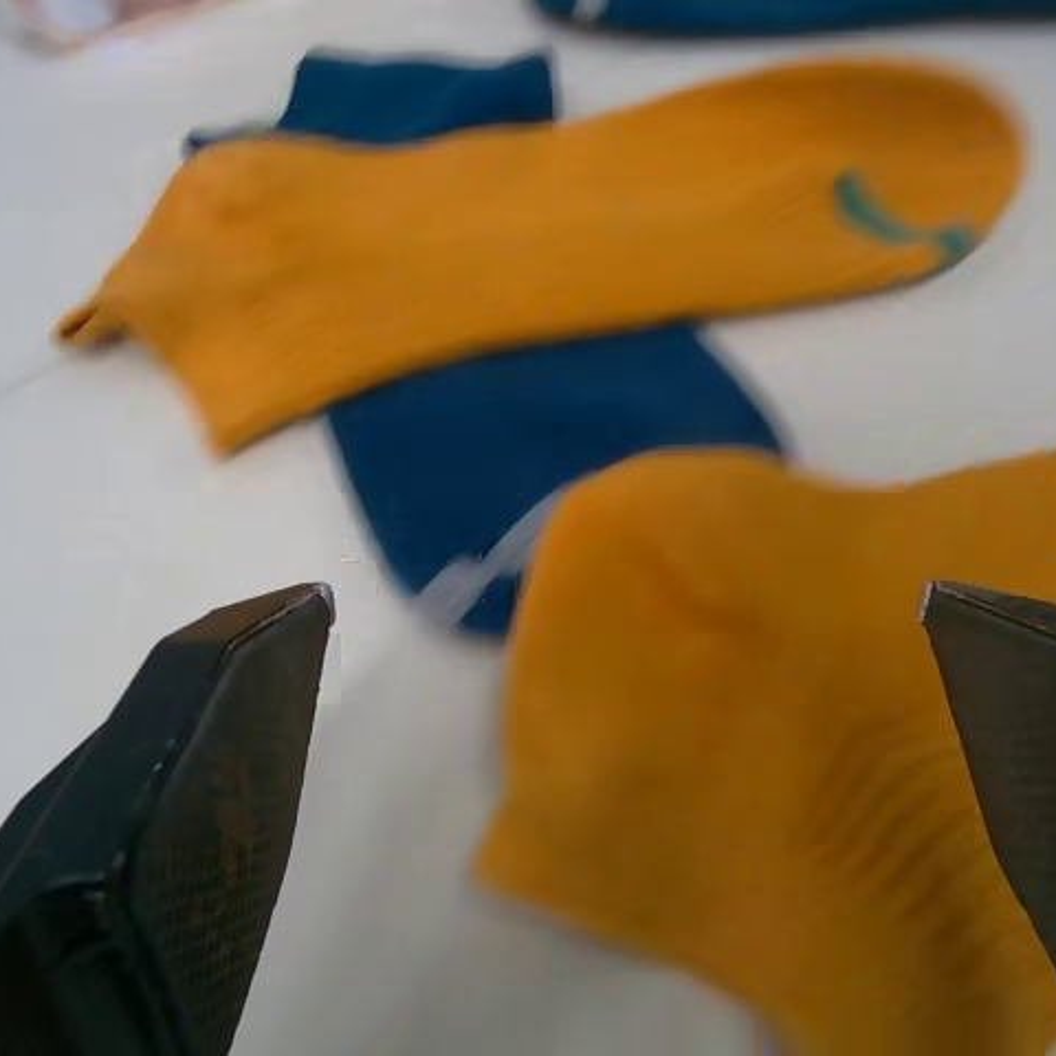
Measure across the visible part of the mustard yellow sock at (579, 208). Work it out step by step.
Actual size ~ 22.7 cm
Opposite edges: (63, 336), (998, 106)
Size in pixels = sqrt((998 - 63)**2 + (336 - 106)**2) = 963 px
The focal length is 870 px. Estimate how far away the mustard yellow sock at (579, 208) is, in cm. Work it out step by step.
Distance from the camera = focal length * actual size / size in pixels = 870 * 22.7 / 963 = 20.5 cm
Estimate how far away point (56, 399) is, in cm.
20.4
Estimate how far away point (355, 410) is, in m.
0.185
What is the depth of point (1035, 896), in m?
0.079
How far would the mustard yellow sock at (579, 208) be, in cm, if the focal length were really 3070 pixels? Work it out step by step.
Distance from the camera = focal length * actual size / size in pixels = 3070 * 22.7 / 963 = 72.4 cm
